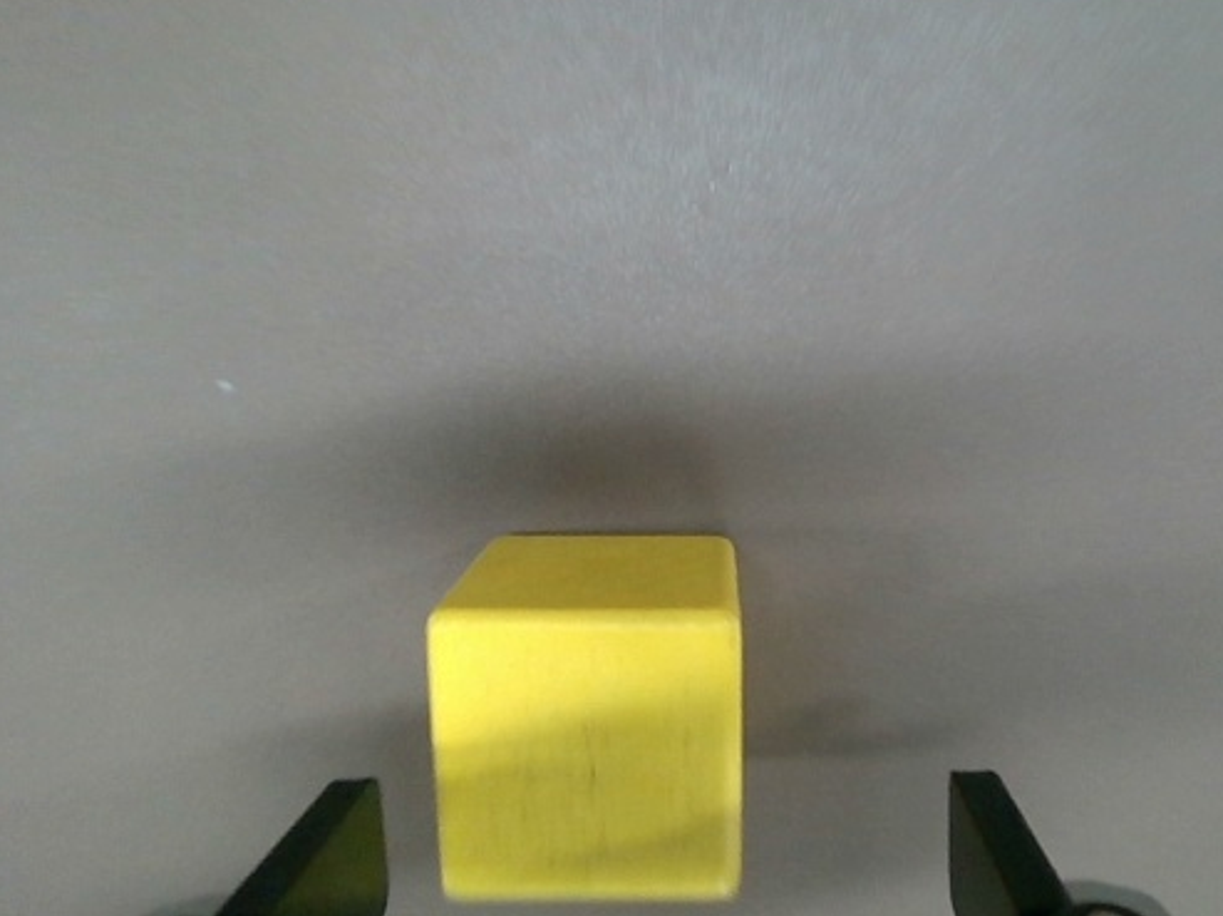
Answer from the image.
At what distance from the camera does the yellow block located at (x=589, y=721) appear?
The yellow block located at (x=589, y=721) sits about 151 mm away.
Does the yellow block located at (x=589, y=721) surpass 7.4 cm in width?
No.
